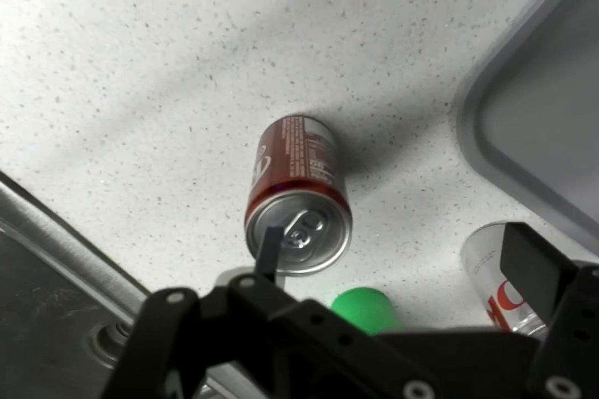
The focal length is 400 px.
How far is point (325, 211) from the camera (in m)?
0.199
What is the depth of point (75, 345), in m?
0.581
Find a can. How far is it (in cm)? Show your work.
Position in the image: (298, 201)
Edge pixels: (249, 195), (345, 195)
Size in the image = 345 - 249 = 96 px
Physical size ~ 4.9 cm
Distance = focal length * physical size / size in the image = 400 * 4.9 / 96 = 20.4 cm
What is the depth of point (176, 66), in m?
0.259
